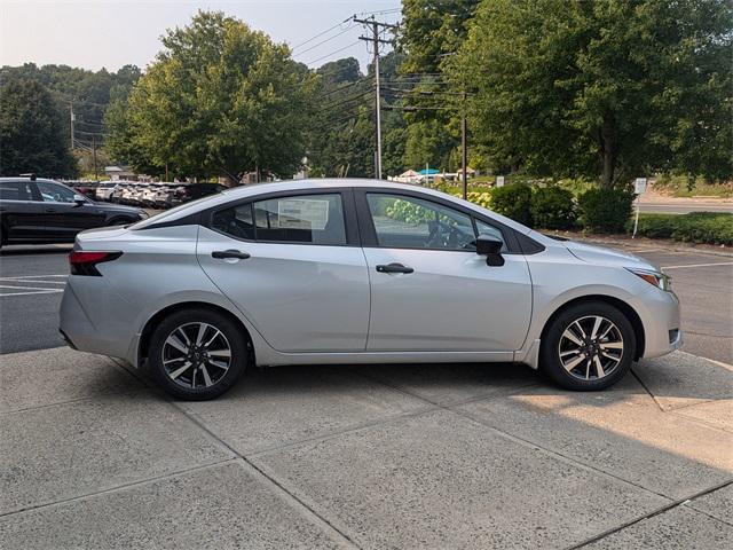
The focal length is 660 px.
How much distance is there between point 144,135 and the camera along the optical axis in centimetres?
3428

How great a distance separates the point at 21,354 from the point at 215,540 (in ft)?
12.8

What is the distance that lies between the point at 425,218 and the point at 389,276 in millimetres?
599

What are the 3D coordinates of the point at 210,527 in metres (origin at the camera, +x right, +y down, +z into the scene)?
(-0.71, 1.14, 2.96)

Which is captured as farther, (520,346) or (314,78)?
(314,78)

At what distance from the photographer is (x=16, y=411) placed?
4.40m

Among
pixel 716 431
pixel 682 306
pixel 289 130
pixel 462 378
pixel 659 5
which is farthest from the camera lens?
pixel 289 130

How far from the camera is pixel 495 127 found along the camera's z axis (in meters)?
21.0

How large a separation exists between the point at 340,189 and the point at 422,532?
104 inches

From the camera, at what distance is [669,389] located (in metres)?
5.05

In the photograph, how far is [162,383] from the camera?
4516mm

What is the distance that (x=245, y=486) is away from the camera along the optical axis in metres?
3.35

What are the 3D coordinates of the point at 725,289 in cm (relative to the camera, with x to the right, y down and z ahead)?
(582, 23, 1062)

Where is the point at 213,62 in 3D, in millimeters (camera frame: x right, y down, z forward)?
(-7697, -10696, 33000)

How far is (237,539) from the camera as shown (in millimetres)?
2871

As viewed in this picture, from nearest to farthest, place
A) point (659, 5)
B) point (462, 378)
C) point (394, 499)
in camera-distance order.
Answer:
1. point (394, 499)
2. point (462, 378)
3. point (659, 5)

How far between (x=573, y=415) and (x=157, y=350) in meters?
2.85

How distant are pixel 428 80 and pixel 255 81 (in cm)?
974

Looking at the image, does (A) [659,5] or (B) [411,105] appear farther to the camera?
(B) [411,105]

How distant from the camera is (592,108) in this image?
58.0 feet

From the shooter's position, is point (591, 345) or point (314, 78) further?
point (314, 78)

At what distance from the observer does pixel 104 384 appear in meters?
4.96

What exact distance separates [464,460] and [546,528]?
755 mm
